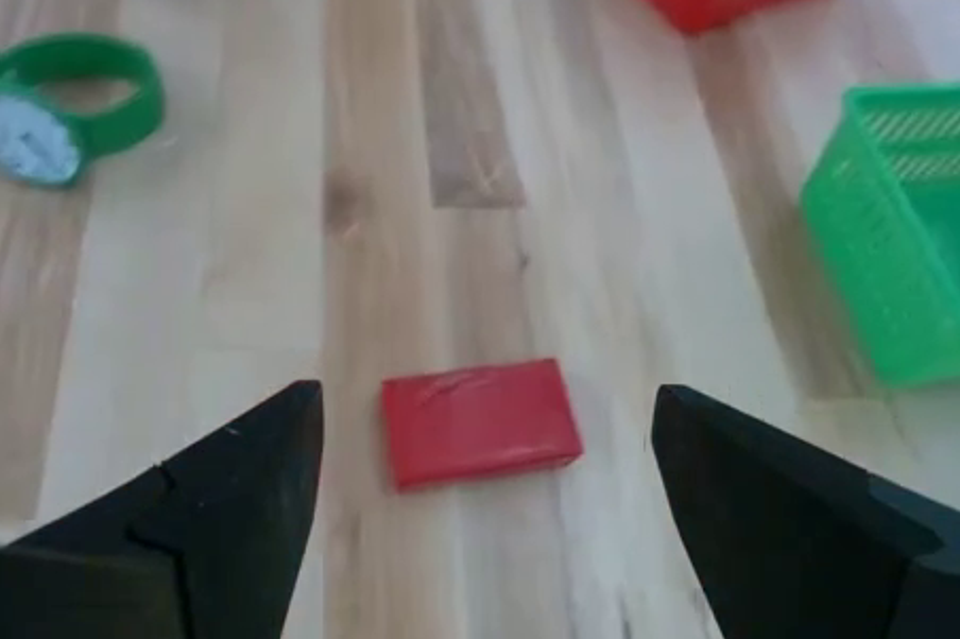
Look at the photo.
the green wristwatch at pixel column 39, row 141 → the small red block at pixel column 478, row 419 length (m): 0.184
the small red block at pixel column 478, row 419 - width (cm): 3.4
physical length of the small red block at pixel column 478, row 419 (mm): 61
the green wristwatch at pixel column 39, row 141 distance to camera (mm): 246
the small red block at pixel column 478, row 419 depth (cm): 22.5
